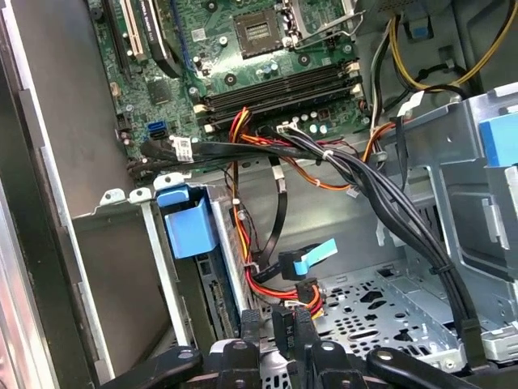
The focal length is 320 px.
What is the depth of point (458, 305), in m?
0.192
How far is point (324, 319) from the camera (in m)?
0.265
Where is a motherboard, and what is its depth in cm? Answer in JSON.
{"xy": [188, 62], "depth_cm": 30.5}
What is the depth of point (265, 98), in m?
0.309
